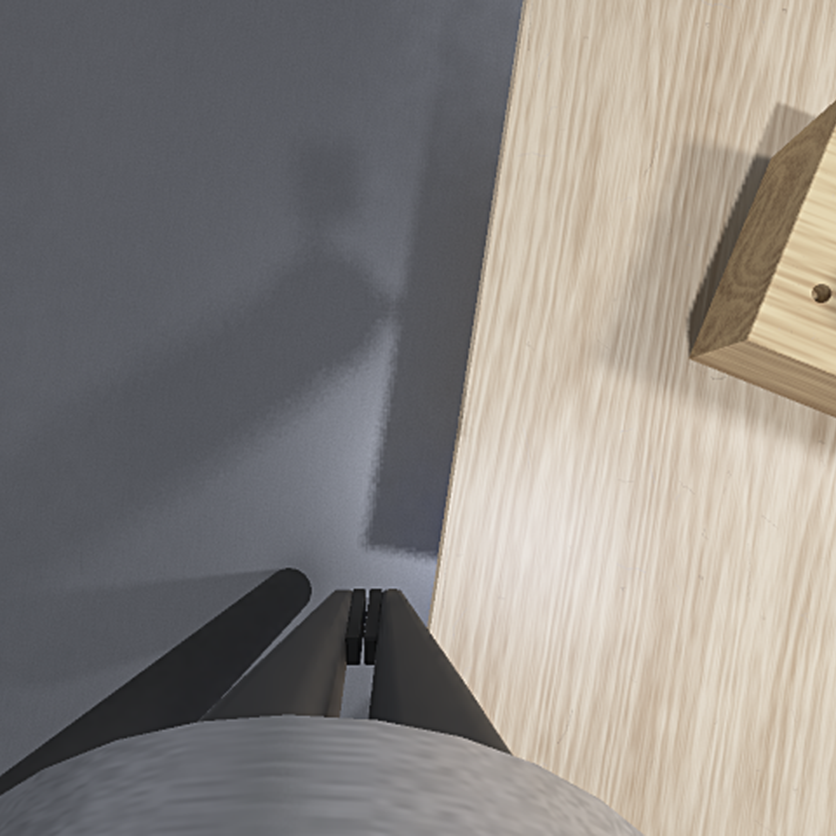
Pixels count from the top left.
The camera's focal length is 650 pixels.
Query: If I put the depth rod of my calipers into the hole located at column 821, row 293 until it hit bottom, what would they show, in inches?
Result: ~0.4 inches
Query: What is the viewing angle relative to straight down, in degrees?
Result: ~4°
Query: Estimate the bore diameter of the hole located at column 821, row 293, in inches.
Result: ~0.3 inches
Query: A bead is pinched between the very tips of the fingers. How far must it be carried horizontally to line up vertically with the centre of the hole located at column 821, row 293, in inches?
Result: ~7.3 inches
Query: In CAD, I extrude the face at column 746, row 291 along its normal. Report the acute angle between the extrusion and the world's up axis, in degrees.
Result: ~90°
